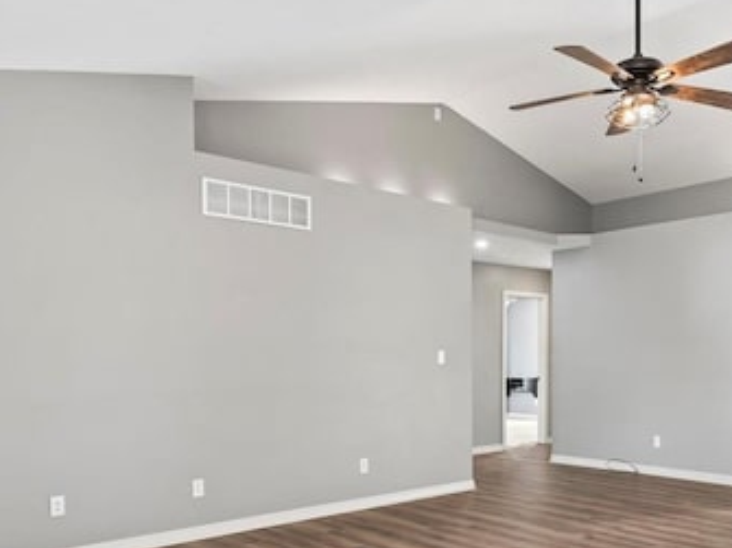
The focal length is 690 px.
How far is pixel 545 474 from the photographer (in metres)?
7.22

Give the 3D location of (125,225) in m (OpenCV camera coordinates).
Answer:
(-1.56, -0.30, 5.03)

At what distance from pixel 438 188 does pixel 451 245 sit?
0.81m

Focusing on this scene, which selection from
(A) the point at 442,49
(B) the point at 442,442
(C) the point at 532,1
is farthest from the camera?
(B) the point at 442,442

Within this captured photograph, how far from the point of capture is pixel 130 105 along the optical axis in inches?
202

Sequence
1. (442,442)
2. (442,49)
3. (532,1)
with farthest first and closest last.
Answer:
1. (442,442)
2. (442,49)
3. (532,1)

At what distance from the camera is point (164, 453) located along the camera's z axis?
16.4ft

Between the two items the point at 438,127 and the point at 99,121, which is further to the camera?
the point at 438,127

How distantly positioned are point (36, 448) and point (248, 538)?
4.90 ft

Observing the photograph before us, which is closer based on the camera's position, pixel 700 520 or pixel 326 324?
pixel 700 520

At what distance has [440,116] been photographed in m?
7.41

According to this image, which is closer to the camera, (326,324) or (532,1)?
(532,1)

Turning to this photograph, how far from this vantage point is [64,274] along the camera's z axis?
15.7 feet

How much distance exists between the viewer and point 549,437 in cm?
987

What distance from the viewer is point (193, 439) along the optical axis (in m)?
5.13

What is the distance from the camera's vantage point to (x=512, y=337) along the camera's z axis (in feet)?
48.7

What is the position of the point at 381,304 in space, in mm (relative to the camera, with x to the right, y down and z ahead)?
(162, 285, 6244)

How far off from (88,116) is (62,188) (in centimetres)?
51

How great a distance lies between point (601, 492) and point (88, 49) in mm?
5332

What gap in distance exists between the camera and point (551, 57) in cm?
595

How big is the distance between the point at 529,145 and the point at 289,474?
4.63 m

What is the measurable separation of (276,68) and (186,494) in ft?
10.2

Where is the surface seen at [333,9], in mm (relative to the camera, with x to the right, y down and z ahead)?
(-153, -1503, 4246)
